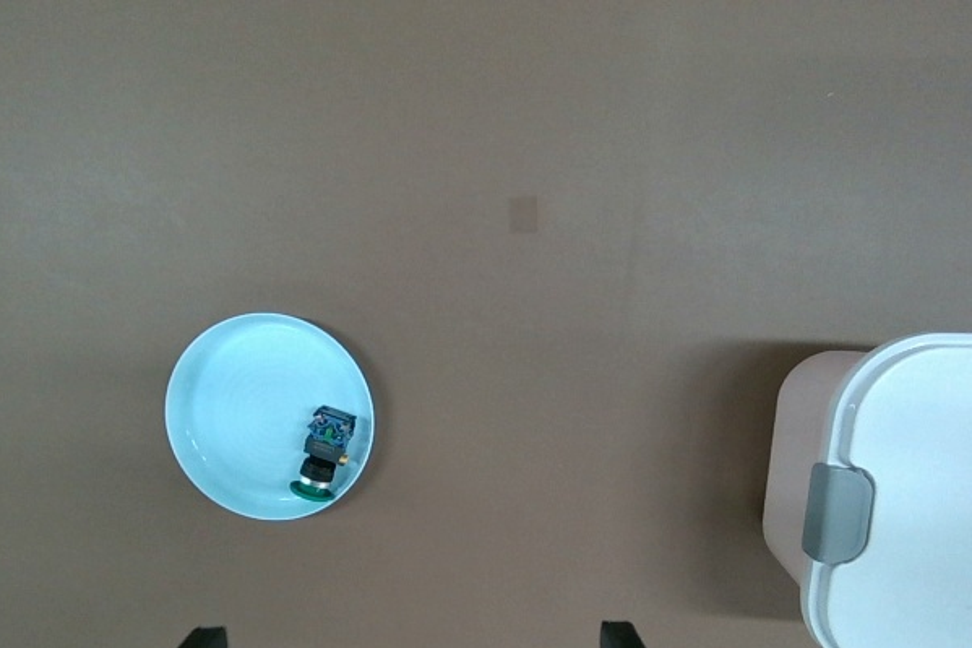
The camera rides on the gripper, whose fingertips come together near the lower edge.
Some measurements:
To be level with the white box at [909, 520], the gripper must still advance 0.24 m.
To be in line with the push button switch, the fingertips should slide 0.10 m to the left.
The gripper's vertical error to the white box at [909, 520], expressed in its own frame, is 0.04 m down.
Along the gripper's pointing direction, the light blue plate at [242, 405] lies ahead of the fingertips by 0.40 m.
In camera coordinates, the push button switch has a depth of 0.54 m.
